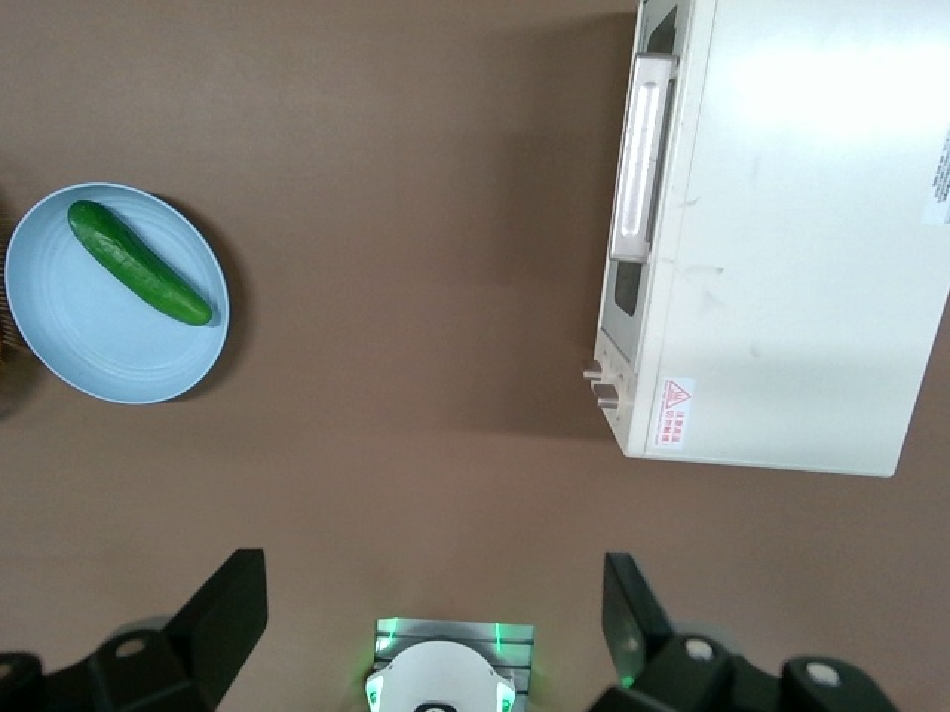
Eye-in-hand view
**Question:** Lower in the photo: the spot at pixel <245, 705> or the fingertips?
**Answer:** The spot at pixel <245, 705> is lower in the photo.

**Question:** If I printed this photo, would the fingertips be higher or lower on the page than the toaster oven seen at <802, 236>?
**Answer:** In the photo, the fingertips appear lower than the toaster oven seen at <802, 236>.

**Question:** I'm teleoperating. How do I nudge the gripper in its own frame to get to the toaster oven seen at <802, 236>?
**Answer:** Move the gripper 22.0 centimeters to the right, 10.4 centimeters up and 23.7 centimeters forward.

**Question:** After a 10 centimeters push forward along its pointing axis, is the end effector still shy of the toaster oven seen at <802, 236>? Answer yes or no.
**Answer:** Yes

